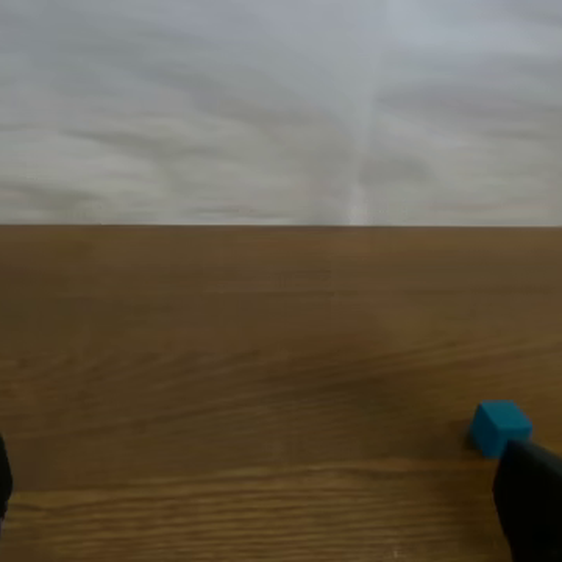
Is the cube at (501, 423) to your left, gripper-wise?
no
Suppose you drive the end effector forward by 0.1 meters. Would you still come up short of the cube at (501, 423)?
yes
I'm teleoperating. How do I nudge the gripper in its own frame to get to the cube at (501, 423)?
0.156 meters right, 0.158 meters down and 0.196 meters forward
